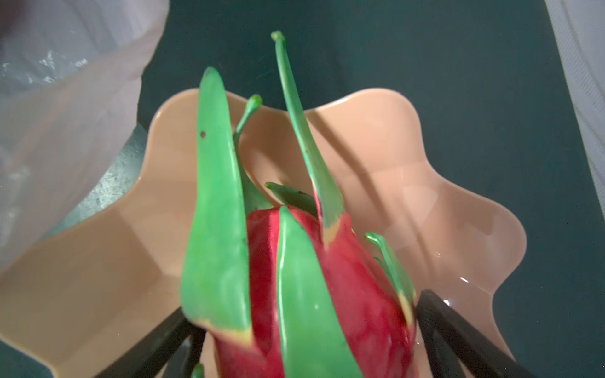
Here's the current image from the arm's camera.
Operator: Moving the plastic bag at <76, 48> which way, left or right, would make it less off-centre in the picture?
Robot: Right.
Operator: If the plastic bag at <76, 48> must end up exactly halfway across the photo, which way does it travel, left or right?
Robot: Right.
